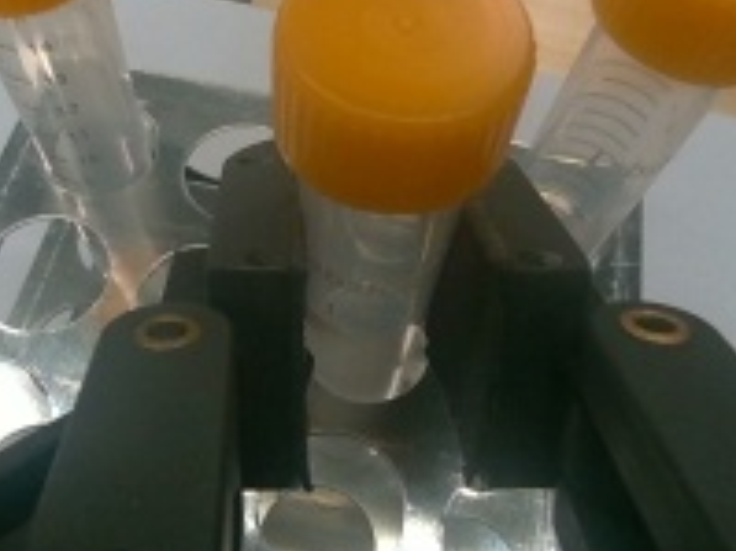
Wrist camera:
**Question:** Can you tell me which is farther away, the orange-capped tube at pixel (404, 68) or pixel (245, 194)?
**Answer:** pixel (245, 194)

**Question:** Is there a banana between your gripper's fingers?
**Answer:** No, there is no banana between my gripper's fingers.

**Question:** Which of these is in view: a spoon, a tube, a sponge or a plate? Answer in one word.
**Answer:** Tube

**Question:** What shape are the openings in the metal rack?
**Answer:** Round holes

